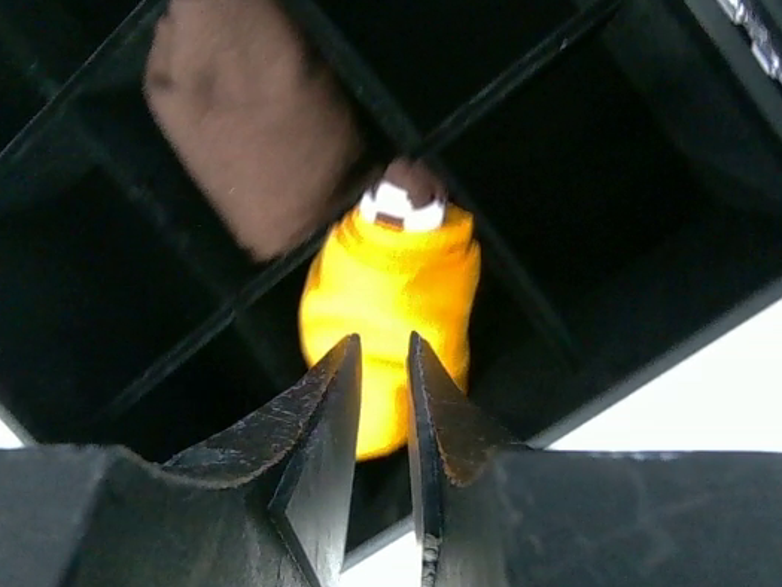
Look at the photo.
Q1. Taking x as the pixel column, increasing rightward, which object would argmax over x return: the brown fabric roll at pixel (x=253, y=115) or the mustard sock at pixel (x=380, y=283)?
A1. the mustard sock

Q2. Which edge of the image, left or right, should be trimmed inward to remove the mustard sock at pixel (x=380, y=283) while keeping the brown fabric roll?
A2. right

